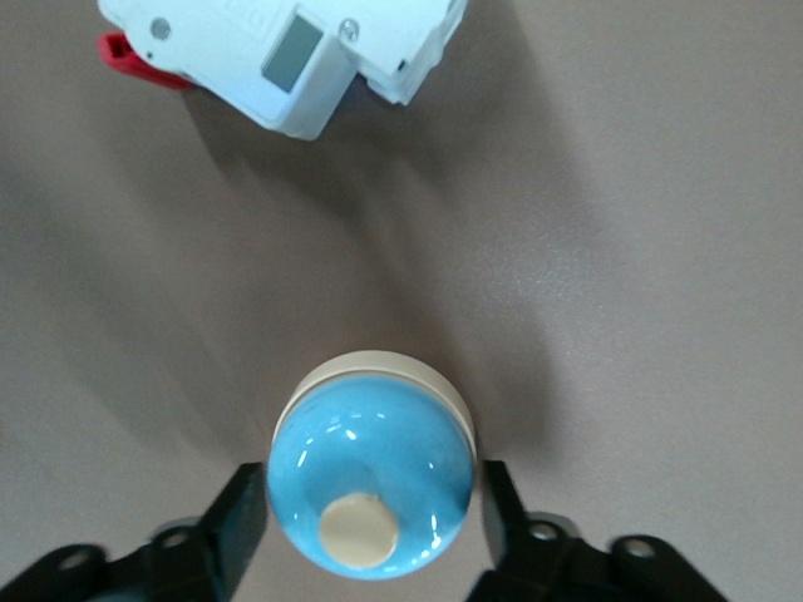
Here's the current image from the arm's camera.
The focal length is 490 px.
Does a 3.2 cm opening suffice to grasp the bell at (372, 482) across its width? no
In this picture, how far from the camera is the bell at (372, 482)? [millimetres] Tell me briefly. The bell at (372, 482) sits 117 mm from the camera.
